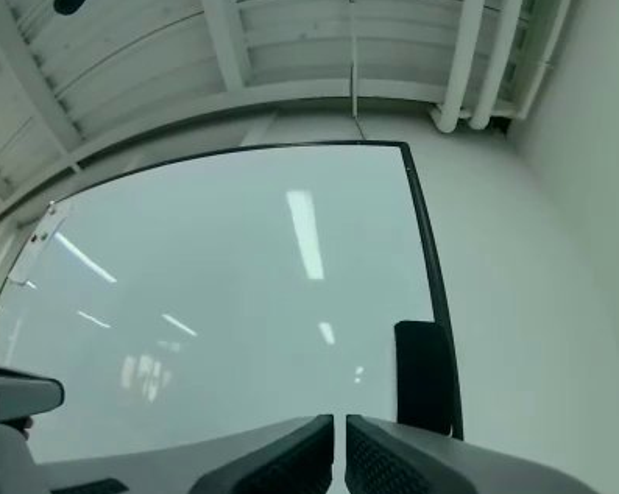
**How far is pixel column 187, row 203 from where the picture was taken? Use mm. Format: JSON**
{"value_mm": 436}

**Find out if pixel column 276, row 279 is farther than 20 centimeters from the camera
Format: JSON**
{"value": true}

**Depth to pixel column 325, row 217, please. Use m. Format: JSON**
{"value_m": 0.360}

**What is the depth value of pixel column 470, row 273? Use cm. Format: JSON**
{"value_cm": 63.6}

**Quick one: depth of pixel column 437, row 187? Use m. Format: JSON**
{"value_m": 0.902}

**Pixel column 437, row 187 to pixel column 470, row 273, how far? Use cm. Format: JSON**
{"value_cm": 42.6}

